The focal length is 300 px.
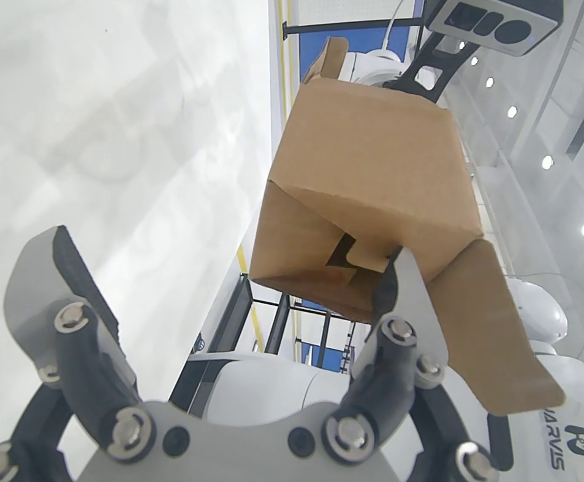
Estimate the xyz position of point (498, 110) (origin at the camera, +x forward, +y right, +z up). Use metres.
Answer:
(5.616, 3.688, 2.340)

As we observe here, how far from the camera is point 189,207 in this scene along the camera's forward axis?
0.342 meters

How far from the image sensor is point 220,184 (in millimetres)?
425

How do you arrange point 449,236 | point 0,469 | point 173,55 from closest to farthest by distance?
point 0,469, point 449,236, point 173,55

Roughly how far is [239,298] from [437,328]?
224.3 cm

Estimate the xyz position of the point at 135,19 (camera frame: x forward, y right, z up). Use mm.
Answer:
(204, -120, 174)

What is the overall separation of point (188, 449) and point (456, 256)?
11.9cm

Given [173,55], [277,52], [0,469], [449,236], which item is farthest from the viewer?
[277,52]

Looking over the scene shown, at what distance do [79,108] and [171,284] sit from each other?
0.210m

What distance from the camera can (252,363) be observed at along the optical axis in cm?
59.2

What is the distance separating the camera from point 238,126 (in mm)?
449

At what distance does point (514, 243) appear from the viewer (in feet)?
16.419

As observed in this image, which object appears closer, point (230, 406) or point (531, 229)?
point (230, 406)

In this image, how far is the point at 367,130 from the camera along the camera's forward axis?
142 mm

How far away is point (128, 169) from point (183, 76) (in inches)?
4.93

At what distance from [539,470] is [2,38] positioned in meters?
0.574

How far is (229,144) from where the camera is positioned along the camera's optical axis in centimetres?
43.1

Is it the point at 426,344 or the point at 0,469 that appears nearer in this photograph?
the point at 0,469

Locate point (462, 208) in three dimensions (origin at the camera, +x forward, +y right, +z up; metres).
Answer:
(0.122, 0.065, 0.013)

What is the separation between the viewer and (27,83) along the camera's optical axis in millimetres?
133

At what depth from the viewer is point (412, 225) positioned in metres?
0.119

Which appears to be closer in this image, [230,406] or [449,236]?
[449,236]

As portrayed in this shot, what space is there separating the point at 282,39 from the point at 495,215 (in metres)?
4.692
